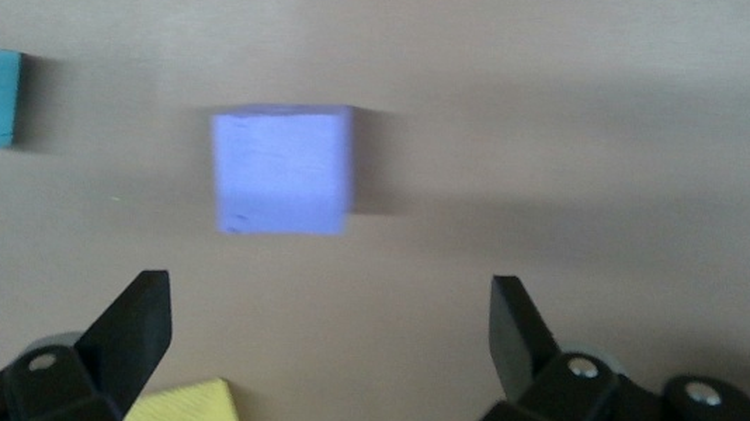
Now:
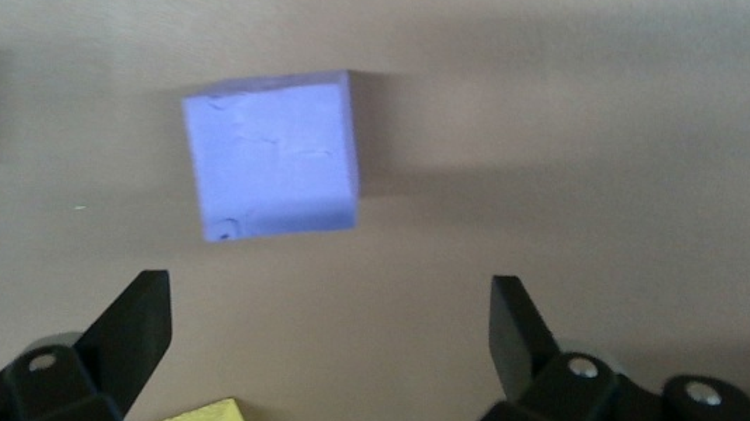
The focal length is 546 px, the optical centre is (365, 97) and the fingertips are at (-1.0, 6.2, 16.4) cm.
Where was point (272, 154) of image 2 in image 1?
[280, 167]
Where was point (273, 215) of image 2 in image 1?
[275, 216]
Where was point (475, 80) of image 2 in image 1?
[459, 125]
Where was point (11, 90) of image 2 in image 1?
[72, 95]
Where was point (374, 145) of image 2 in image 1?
[367, 170]
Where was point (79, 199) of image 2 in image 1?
[116, 192]
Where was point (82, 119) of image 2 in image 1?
[127, 125]
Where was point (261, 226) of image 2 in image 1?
[265, 224]
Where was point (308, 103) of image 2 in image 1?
[313, 128]
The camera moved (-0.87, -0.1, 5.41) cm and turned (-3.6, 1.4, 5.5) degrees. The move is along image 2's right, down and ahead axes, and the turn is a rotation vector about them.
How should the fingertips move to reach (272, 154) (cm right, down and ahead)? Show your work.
In image 1: (280, 167)
Lens distortion: small
Corrected for the turn = (280, 167) rotated by (3.6, -1.4, -5.5) degrees = (272, 141)
Disparity in y = 141 - 154 = -13 px
Pixels from centre = 141 - 97 = 44 px
Depth = (focal length × move down - pixels from centre × move ahead) / disparity = (546 × (-0.1) - 44 × 5.41) / (-13) = (-54.6 - 238.04) / (-13) = -292.64 / (-13) = 22.5 cm
Right of the camera = (x - centre x) × depth / focal length = (272 - 365) × 22.5 / 546 = -3.8 cm
Down from the camera = (y - centre y) × depth / focal length = (154 - 97) × 22.5 / 546 = 2.3 cm
Offset = (right, down, depth) - fingertips = (-3.8, 2.3, 22.5) - (-1.0, 6.2, 16.4) = (-2.8, -3.9, 6.1) cm
Would the fingertips close on that exact spot? no
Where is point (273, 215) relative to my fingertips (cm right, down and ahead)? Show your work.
In image 1: (275, 216)
Lens distortion: small
Corrected for the turn = (275, 216) rotated by (3.6, -1.4, -5.5) degrees = (273, 190)
Disparity in y = 190 - 215 = -25 px
Pixels from centre = 190 - 97 = 93 px
Depth = (focal length × move down - pixels from centre × move ahead) / disparity = (546 × (-0.1) - 93 × 5.41) / (-25) = (-54.6 - 503.13) / (-25) = -557.73 / (-25) = 22.3 cm
Right of the camera = (x - centre x) × depth / focal length = (273 - 365) × 22.3 / 546 = -3.8 cm
Down from the camera = (y - centre y) × depth / focal length = (215 - 97) × 22.3 / 546 = 4.8 cm
Offset = (right, down, depth) - fingertips = (-3.8, 4.8, 22.3) - (-1.0, 6.2, 16.4) = (-2.8, -1.4, 5.9) cm
Would the fingertips close on that exact spot? no
